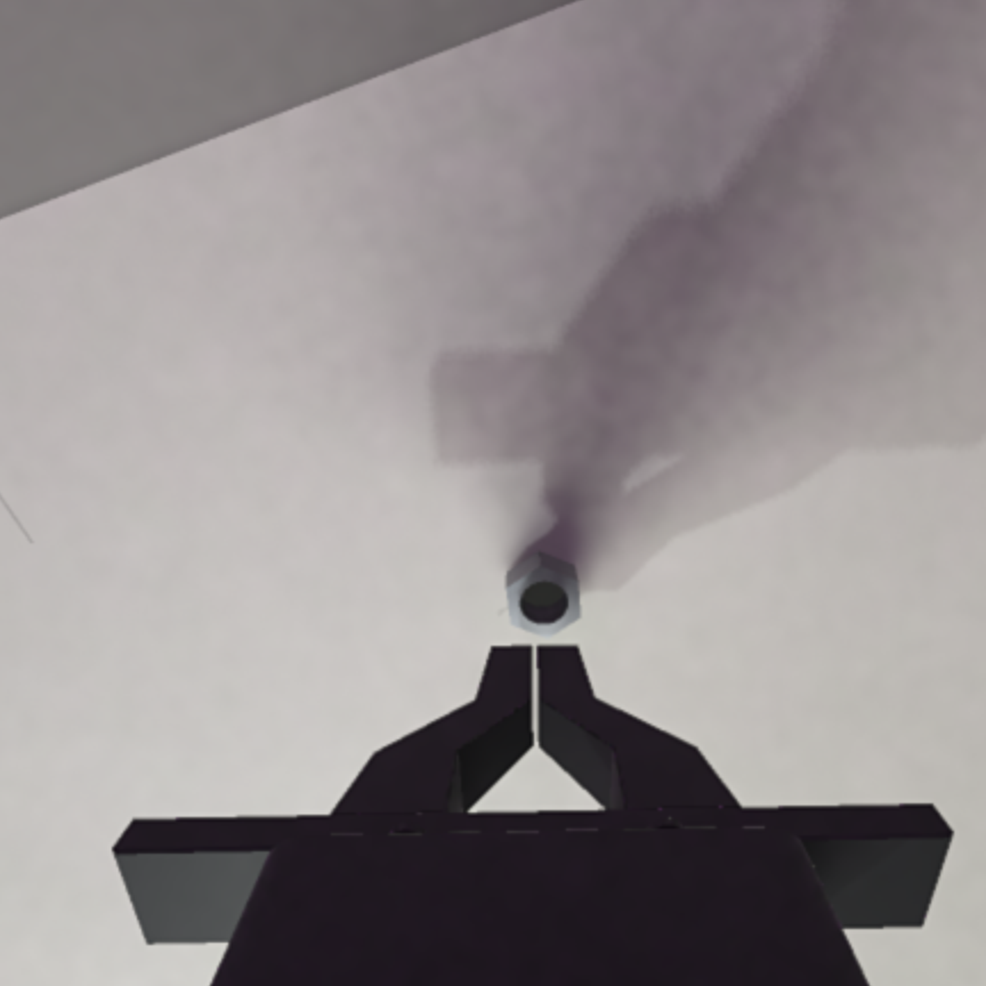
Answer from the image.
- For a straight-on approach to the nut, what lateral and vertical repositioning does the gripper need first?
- 0.4 centimeters to the right, 0.5 centimeters up
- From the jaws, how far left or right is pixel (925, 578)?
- 9.4 centimeters to the right
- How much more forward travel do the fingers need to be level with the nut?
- 1.6 centimeters
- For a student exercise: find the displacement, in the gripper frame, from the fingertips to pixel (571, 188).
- 0.7 centimeters to the right, 9.2 centimeters up, 2.0 centimeters forward
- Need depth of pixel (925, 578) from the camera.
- 15.5 centimeters
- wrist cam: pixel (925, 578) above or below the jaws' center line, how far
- 1.0 centimeters up
